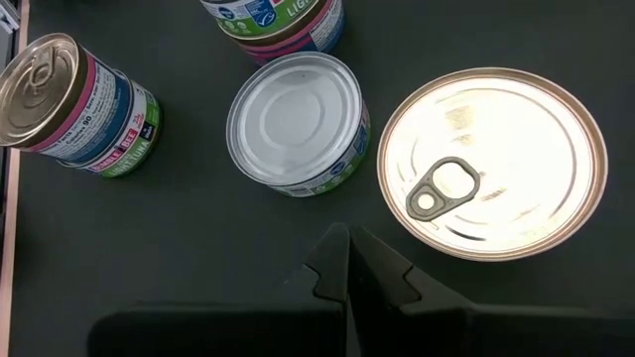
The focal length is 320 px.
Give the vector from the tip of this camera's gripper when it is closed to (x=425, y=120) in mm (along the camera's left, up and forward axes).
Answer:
(-39, 46, 38)

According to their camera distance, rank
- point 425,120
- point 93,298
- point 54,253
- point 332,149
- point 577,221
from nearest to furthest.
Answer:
point 577,221
point 425,120
point 332,149
point 93,298
point 54,253

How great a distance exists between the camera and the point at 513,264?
0.157 meters

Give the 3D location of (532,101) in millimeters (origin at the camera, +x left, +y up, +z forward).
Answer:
(-90, 33, 133)

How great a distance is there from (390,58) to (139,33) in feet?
0.851

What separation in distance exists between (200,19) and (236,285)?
239 millimetres

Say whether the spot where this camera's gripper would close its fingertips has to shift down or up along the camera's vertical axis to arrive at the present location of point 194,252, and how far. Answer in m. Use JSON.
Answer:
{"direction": "down", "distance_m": 0.031}

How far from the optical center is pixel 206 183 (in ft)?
0.775

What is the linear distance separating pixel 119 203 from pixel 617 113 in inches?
13.05

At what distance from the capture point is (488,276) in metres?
0.159

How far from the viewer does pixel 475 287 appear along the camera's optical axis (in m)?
0.160

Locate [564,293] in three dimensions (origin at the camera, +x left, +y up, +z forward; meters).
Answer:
(-0.114, -0.052, 0.147)

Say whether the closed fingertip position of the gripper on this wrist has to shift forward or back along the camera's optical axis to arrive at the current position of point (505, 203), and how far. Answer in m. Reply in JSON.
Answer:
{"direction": "forward", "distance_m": 0.018}

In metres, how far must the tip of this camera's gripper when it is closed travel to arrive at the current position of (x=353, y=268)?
0.024

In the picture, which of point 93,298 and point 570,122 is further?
point 93,298

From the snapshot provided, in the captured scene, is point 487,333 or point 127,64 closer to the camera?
point 487,333

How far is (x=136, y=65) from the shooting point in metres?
0.307

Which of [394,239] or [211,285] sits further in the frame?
[211,285]

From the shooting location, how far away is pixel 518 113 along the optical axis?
0.442ft

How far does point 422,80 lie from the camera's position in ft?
0.663

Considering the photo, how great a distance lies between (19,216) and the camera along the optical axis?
0.990 feet

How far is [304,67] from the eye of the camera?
0.191 metres

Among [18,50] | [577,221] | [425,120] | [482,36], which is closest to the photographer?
[577,221]

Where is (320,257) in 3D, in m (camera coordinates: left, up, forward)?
(-0.001, -0.018, 0.078)

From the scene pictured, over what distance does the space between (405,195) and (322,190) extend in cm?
6.3

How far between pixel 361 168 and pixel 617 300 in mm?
134

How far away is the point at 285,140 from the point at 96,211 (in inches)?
7.58
